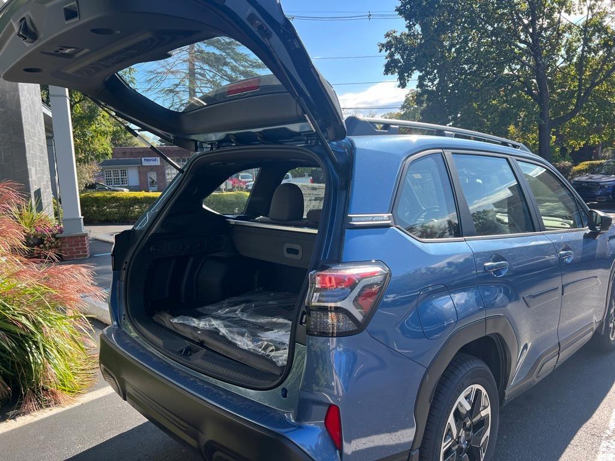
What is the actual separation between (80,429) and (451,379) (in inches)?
97.5

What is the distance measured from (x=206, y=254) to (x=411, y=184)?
1.86 meters

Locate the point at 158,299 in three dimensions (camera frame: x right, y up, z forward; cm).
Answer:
(-104, -48, 318)

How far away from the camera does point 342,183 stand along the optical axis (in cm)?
199

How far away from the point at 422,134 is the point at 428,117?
17.8 metres

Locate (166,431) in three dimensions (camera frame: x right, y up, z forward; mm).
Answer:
(-682, -968, 2193)

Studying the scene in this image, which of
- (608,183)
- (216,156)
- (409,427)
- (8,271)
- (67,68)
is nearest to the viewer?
(409,427)

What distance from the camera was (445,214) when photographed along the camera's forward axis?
2361 millimetres

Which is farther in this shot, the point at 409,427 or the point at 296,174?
the point at 296,174

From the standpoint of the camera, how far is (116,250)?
2.94 m

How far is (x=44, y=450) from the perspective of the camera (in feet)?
9.26

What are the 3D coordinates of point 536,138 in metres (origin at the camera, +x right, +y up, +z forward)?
(12.65, 5.06, 25.12)

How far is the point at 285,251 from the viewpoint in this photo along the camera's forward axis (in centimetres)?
327

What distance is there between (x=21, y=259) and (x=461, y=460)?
382cm

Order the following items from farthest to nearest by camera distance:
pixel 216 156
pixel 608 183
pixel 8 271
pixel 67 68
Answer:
pixel 608 183, pixel 8 271, pixel 216 156, pixel 67 68

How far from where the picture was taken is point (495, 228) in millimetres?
2654

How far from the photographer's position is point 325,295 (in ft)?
5.70

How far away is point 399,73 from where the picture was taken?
63.2 ft

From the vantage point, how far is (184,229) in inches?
132

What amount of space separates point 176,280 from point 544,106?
19118 millimetres

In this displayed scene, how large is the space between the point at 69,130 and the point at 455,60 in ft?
50.3

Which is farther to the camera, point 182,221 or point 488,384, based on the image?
point 182,221

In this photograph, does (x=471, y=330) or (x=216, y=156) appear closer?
(x=471, y=330)
